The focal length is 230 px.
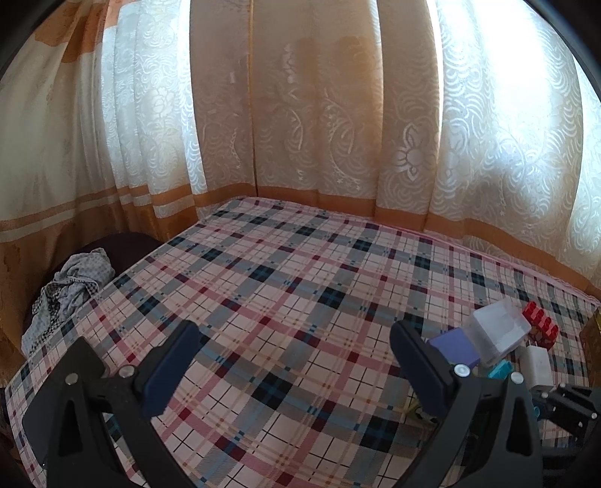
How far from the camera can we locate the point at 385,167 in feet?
0.97

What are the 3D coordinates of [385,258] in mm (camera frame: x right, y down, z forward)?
(113, 2, 268)

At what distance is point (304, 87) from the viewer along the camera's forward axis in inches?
10.84

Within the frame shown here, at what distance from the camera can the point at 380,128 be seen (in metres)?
0.26

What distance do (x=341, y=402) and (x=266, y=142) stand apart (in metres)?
0.38

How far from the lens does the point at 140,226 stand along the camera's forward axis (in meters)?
0.67

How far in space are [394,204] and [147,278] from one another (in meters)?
0.36

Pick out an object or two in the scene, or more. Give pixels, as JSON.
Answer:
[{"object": "crumpled grey cloth", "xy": [67, 289]}]

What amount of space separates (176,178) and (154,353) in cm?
52.8

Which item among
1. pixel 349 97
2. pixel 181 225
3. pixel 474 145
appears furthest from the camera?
pixel 181 225

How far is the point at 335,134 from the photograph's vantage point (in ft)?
0.99

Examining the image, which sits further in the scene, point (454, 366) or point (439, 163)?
point (439, 163)

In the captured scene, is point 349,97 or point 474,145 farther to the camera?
point 349,97

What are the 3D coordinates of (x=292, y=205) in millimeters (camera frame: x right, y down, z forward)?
(-3, -90, 398)

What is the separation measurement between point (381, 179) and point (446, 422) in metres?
0.33

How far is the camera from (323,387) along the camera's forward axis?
14.5 centimetres

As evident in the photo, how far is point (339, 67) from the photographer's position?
23.5 cm

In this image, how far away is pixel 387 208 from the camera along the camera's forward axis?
0.33m
